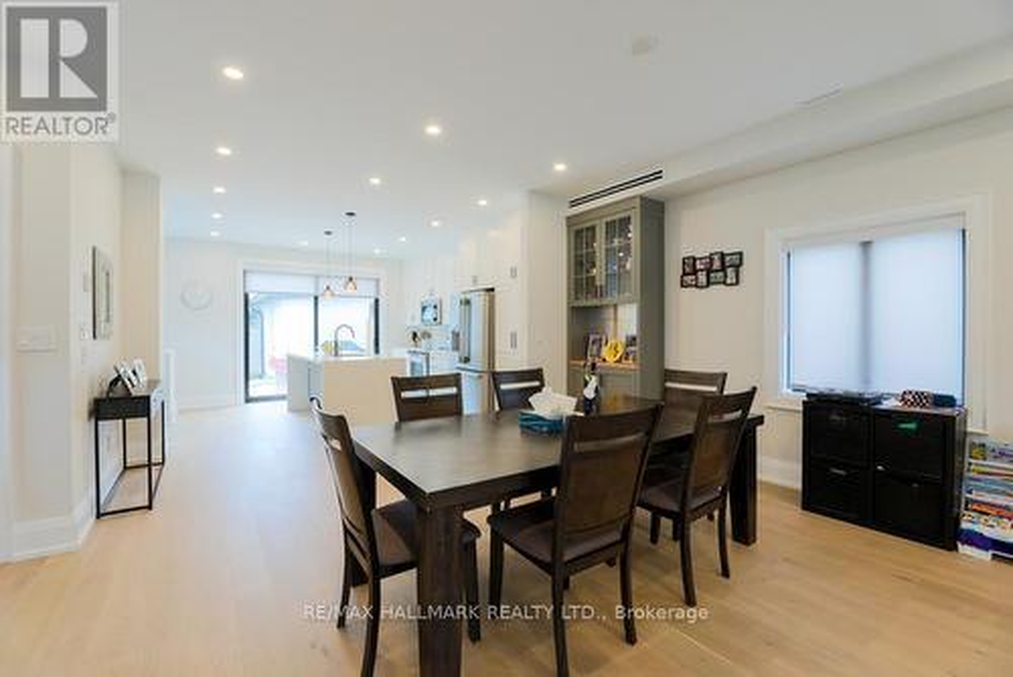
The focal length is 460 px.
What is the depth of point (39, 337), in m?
2.529
